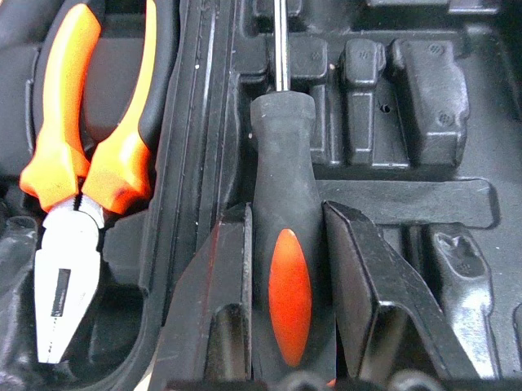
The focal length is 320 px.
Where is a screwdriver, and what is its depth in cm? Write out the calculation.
Position in the image: (282, 243)
Edges: (255, 185), (316, 184)
Span in the image = sqrt((316 - 255)**2 + (185 - 184)**2) = 61 px
True span ~ 1.6 cm
Distance = focal length * true span / span in the image = 320 * 1.6 / 61 = 8.4 cm
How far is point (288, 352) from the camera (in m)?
0.074
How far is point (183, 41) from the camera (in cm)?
11.9
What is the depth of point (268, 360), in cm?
7.5
